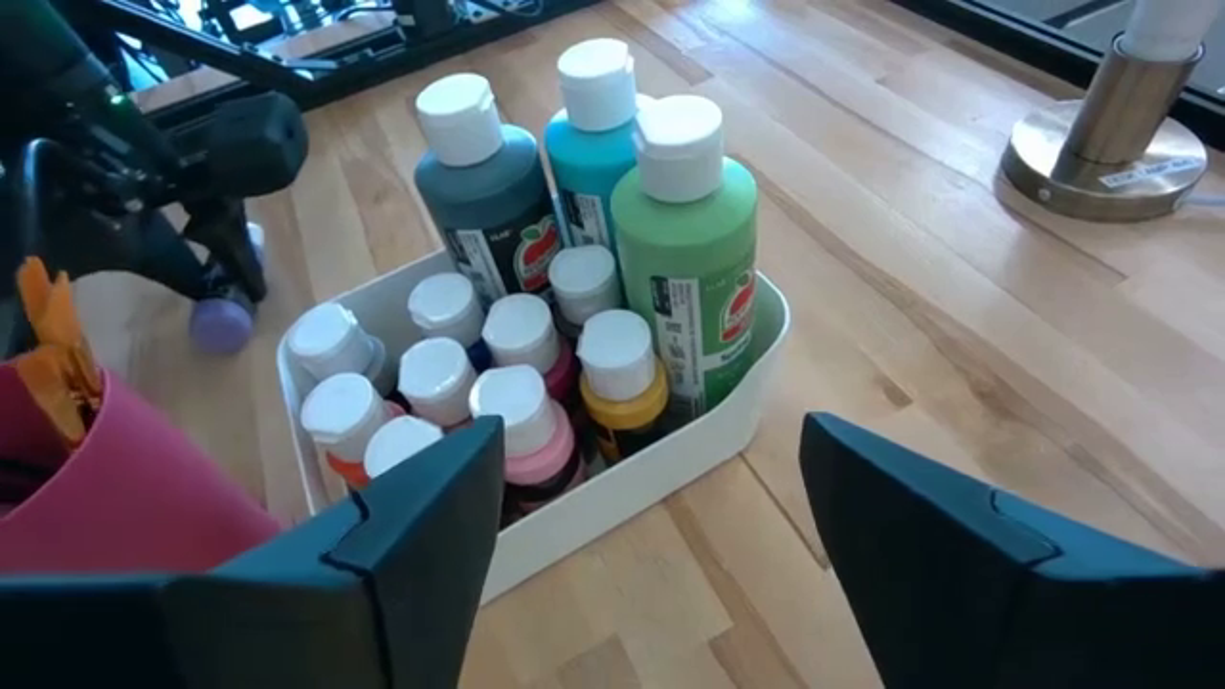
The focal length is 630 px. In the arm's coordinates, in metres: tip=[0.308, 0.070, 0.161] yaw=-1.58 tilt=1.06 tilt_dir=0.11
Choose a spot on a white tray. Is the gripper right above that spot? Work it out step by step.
White tray: at (636, 485)
Spot straight below the gripper: (732, 670)
Offset right in the picture ≈ -0.031 m
Offset up in the picture ≈ 0.065 m
Picture right, in the arm's axes = (cos(yaw), sin(yaw)) = (cos(-1.58), sin(-1.58)) = (-0.009, -1.000)
Picture up, in the arm's axes = (-sin(yaw), cos(yaw)) = (1.000, -0.009)
Move = offset right × picture right + offset up × picture up = -0.031 × (-0.009, -1.000) + 0.065 × (1.000, -0.009) = (0.065, 0.030) m
Goal = tip + move = (0.308, 0.070) + (0.065, 0.030) = (0.373, 0.100) m
Length of the move = √(0.065² + 0.030²) = 0.072 m
Lined up (within 0.02 m)? 0.072 ≥ 0.02, so no
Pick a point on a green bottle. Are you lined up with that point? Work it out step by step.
Green bottle: at (686, 194)
Spot straight below the gripper: (732, 670)
Offset right in the picture ≈ 0.007 m (as if seen from straight overhead; perspective puts the point's pixel left of the landing spot)
Offset up in the picture ≈ 0.103 m
Picture right, in the arm's axes = (cos(yaw), sin(yaw)) = (cos(-1.58), sin(-1.58)) = (-0.009, -1.000)
Picture up, in the arm's axes = (-sin(yaw), cos(yaw)) = (1.000, -0.009)
Move = offset right × picture right + offset up × picture up = 0.007 × (-0.009, -1.000) + 0.103 × (1.000, -0.009) = (0.103, -0.008) m
Goal = tip + move = (0.308, 0.070) + (0.103, -0.008) = (0.411, 0.062) m
Length of the move = √(0.103² + (-0.008)²) = 0.103 m
Lined up (within 0.02 m)? 0.103 ≥ 0.02, so no
